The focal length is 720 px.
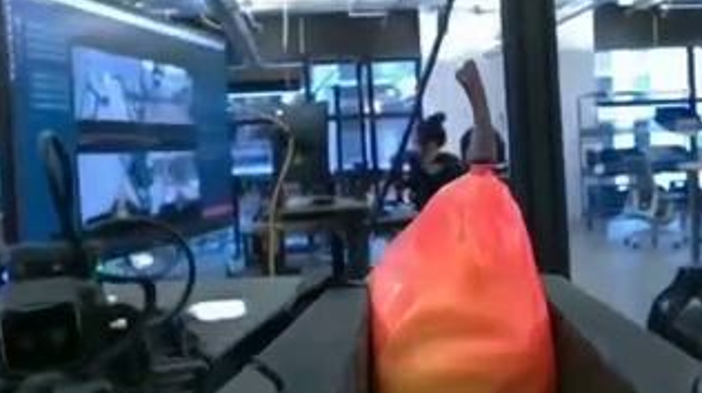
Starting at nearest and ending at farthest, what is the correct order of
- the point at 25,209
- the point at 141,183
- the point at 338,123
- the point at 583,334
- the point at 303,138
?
the point at 583,334, the point at 25,209, the point at 141,183, the point at 303,138, the point at 338,123

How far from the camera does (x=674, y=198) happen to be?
4.932 meters

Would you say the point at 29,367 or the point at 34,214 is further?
the point at 34,214

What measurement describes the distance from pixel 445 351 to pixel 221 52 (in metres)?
1.487

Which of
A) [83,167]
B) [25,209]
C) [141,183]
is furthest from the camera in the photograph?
[141,183]

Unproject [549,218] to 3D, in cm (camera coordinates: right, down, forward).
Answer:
(15.4, 1.7, 54.7)

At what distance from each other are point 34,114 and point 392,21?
4.379m

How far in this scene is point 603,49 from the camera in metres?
5.148

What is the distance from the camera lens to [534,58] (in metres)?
0.542

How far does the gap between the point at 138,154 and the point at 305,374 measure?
116.9cm

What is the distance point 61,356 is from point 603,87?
5.182m

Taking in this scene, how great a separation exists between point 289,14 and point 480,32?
1.420 meters

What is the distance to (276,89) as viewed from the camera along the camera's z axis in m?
4.990

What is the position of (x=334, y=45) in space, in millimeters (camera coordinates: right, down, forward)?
(-113, -1082, 5134)

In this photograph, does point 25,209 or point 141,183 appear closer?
point 25,209

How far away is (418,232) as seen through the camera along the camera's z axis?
100 mm

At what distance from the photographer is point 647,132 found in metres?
5.057

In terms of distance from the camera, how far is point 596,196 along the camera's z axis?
508.3 centimetres

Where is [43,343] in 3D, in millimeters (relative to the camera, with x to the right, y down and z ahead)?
(-178, 85, 429)

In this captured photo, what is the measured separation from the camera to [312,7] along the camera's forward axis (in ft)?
17.004

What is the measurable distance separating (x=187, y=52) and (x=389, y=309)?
1.350m

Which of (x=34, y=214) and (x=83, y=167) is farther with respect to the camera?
(x=83, y=167)

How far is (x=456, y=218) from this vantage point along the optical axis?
98mm
